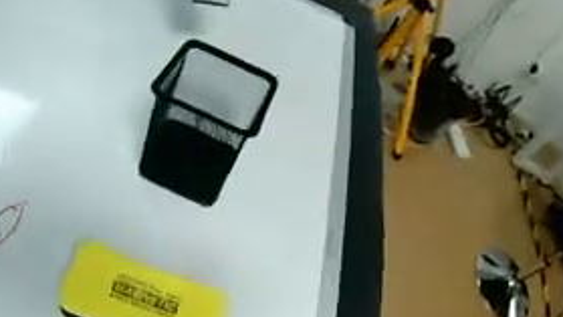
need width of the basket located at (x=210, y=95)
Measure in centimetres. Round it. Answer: 7 centimetres.
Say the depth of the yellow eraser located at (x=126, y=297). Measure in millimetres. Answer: 258 millimetres.
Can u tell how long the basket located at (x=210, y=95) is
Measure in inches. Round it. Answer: 5 inches.
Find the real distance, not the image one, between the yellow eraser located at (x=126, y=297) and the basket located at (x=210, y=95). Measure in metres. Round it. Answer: 0.17 metres.
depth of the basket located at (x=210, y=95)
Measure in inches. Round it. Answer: 13 inches.
